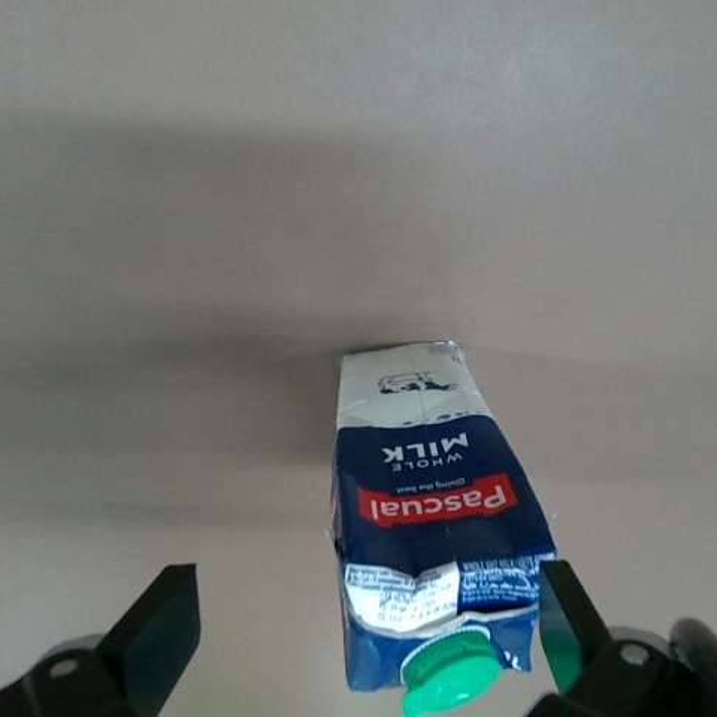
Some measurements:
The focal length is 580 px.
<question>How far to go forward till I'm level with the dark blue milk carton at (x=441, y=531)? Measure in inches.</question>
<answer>1.0 in</answer>
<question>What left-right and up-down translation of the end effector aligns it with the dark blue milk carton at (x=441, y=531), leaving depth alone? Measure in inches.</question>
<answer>0.9 in to the right, 0.1 in up</answer>
